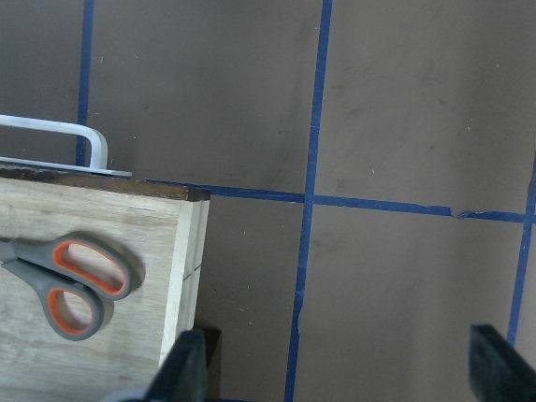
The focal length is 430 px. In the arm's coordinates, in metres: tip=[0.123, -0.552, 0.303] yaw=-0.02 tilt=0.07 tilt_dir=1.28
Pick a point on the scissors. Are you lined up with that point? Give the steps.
Scissors: pixel (49, 266)
Where the gripper would land: (309, 222)
Offset right in the picture ≈ -0.210 m
Offset up in the picture ≈ -0.014 m
Picture right, in the arm's axes = (cos(yaw), sin(yaw)) = (cos(-0.02), sin(-0.02)) = (1.000, -0.020)
Picture up, in the arm's axes = (-sin(yaw), cos(yaw)) = (0.020, 1.000)
Move = offset right × picture right + offset up × picture up = -0.210 × (1.000, -0.020) + (-0.014) × (0.020, 1.000) = (-0.210, -0.010) m
Goal = tip + move = (0.123, -0.552) + (-0.210, -0.010) = (-0.087, -0.562) m
Length of the move = √((-0.210)² + (-0.010)²) = 0.210 m
Lined up (within 0.02 m)? 0.210 ≥ 0.02, so no
